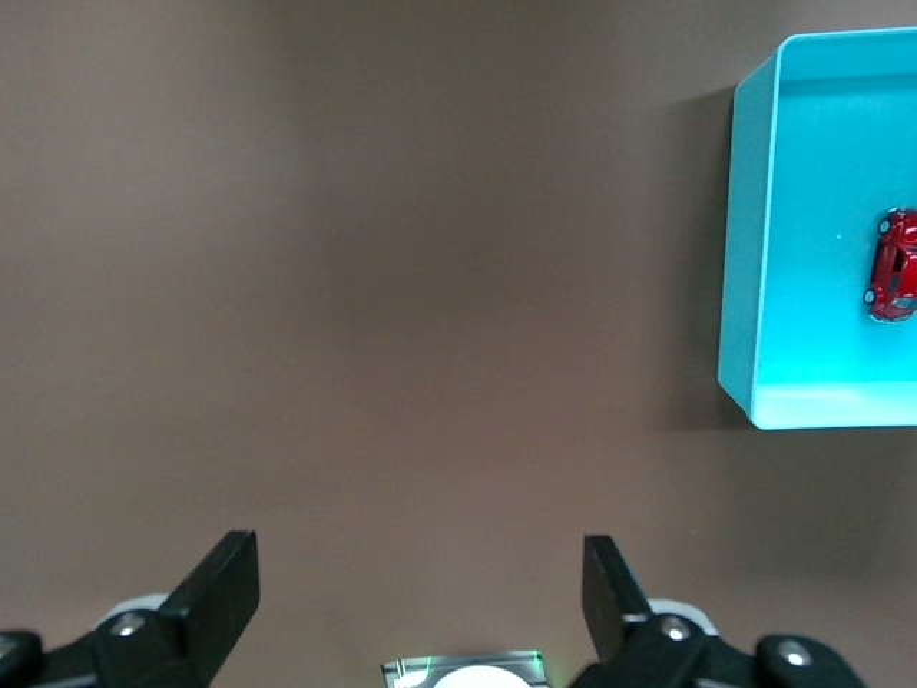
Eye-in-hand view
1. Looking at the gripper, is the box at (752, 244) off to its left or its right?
right
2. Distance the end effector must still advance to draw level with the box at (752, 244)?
0.330 metres
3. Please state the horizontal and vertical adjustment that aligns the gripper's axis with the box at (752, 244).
right by 0.268 metres, up by 0.111 metres
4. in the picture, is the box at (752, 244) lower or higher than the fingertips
higher
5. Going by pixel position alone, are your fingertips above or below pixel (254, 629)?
above
